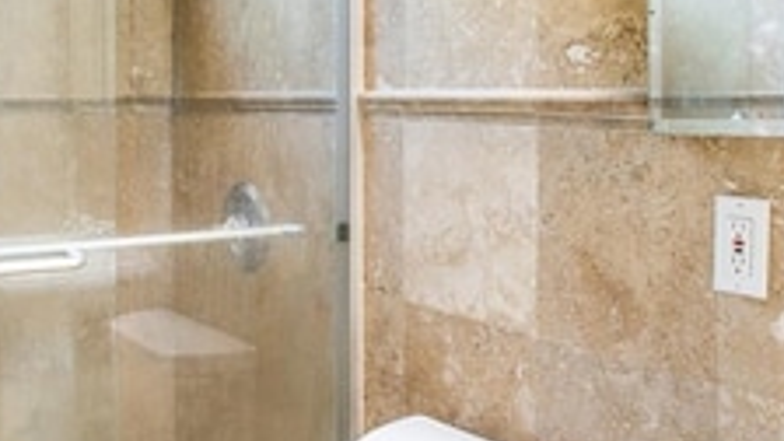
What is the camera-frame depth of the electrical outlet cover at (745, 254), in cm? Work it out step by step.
Edges: (743, 196), (739, 297)
Real size across the view ≈ 12.3 cm
Apparent size = √((743 − 739)² + (297 − 196)²) = 101 px
Focal length ≈ 1030 px
Depth = focal length × real size / apparent size = 1030 × 12.3 / 101 = 125.4 cm
